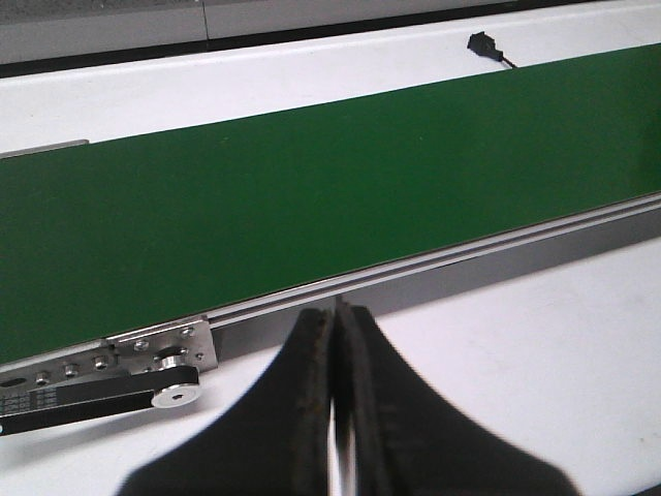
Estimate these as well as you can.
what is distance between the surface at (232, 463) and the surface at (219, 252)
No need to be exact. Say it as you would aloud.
Two hundred fifty millimetres.
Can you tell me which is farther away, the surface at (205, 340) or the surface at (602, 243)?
The surface at (602, 243).
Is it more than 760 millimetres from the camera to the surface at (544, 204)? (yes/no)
No.
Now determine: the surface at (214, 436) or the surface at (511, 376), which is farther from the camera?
The surface at (511, 376).
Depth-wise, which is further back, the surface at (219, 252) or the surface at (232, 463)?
The surface at (219, 252).
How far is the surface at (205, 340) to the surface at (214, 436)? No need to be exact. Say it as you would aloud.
Two hundred forty-two millimetres.
